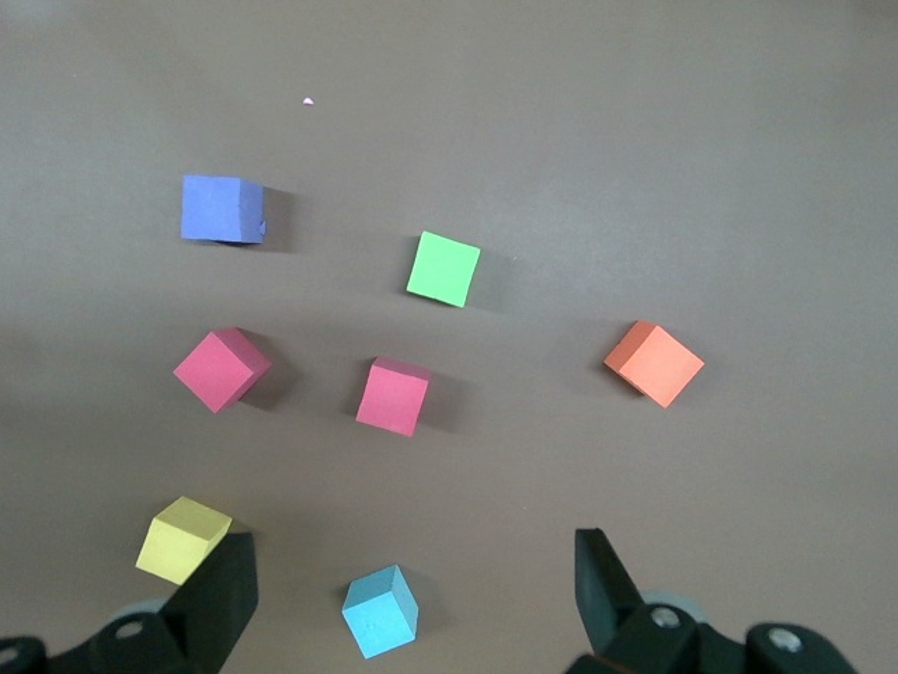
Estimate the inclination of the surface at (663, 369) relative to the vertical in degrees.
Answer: About 88°
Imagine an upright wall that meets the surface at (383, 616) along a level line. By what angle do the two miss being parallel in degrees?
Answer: About 88°
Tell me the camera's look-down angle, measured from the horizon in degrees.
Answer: About 83°
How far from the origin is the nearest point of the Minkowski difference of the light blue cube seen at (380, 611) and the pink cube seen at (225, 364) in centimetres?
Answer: About 24 centimeters
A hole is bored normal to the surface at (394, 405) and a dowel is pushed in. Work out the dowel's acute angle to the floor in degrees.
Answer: About 89°
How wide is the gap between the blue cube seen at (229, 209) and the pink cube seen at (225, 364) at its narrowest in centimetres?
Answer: About 9 centimeters
